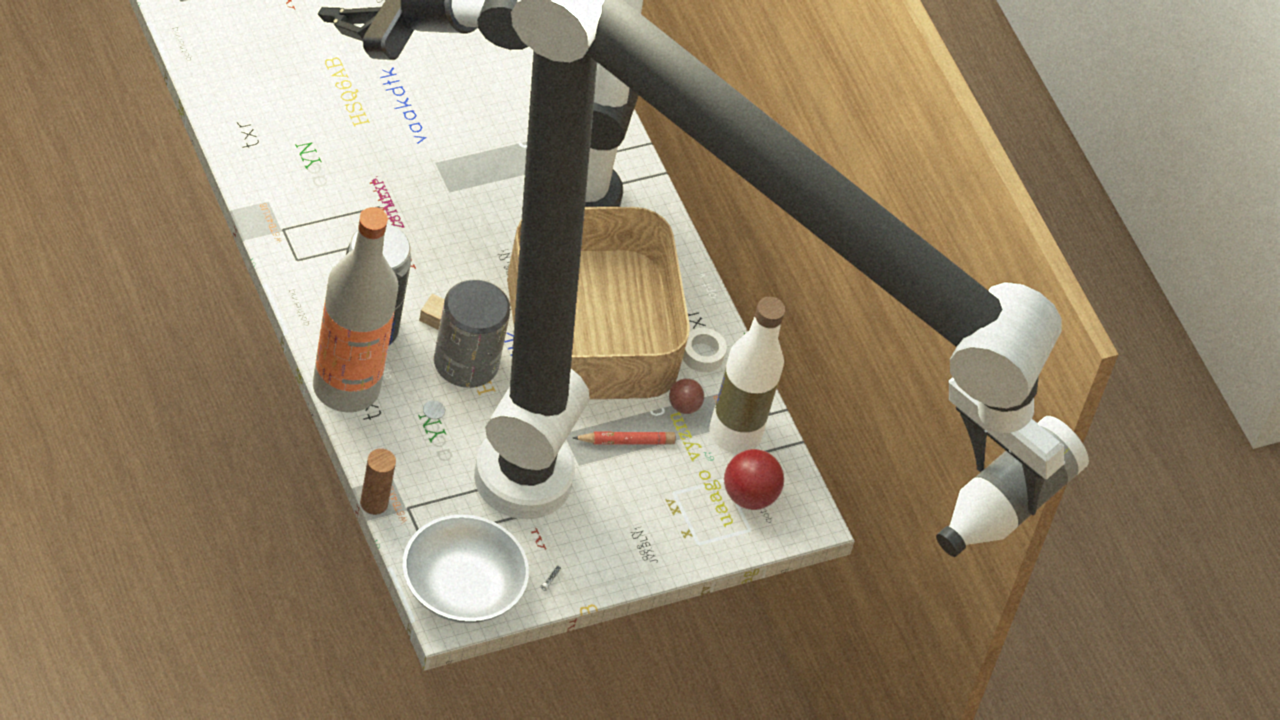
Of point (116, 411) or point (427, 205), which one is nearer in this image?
point (427, 205)

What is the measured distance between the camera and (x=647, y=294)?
198.98 inches

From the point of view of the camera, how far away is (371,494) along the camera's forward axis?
479.5 cm

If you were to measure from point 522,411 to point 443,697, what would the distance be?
3.540 feet

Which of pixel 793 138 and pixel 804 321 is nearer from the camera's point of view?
pixel 793 138

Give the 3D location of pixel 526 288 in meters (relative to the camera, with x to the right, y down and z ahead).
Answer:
(-0.117, -0.074, 4.580)

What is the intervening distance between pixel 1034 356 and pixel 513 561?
0.77 meters

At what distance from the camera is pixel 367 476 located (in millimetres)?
4779

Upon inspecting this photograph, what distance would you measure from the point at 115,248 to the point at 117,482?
387 millimetres

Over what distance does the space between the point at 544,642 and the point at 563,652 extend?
0.03 meters

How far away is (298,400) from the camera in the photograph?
597.2 centimetres

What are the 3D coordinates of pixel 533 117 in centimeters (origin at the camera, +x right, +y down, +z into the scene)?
(-10.5, -23.9, 438.1)

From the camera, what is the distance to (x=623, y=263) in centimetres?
507.5

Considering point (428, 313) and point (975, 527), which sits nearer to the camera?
point (975, 527)

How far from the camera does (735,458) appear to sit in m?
4.87

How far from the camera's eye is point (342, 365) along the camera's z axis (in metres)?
4.83

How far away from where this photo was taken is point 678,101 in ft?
13.95
